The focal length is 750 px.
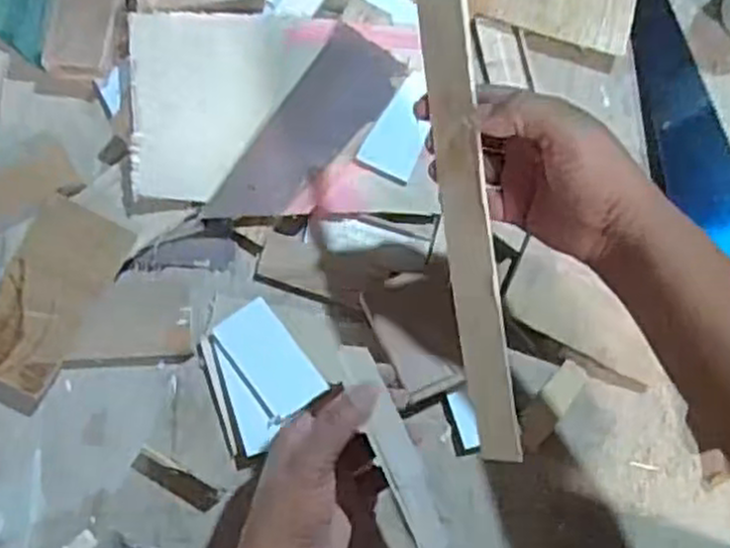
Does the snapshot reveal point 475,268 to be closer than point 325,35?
Yes

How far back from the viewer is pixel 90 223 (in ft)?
1.87

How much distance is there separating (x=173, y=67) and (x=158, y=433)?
260 millimetres

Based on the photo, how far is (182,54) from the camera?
58.5cm

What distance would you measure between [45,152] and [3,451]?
0.711 feet

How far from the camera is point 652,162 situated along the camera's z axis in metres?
0.59

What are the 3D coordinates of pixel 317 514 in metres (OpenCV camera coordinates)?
(-0.025, 0.132, 0.400)

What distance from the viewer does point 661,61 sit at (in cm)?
61.6

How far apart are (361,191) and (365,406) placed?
0.687ft

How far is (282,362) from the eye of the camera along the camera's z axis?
1.758 ft

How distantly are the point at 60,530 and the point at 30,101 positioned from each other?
0.32 metres

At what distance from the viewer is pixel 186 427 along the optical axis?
54.6 centimetres

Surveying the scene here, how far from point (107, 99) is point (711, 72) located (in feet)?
1.52

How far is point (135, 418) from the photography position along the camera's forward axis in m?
0.55

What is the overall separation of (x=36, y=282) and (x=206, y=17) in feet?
0.73

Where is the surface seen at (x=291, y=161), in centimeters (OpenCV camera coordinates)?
(-5.0, -7.7, 57.5)

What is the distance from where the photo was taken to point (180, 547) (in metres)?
0.51

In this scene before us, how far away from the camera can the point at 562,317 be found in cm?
53.7

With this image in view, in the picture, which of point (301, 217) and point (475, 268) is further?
point (301, 217)

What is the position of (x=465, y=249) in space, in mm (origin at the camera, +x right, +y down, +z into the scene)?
(57, -11, 426)
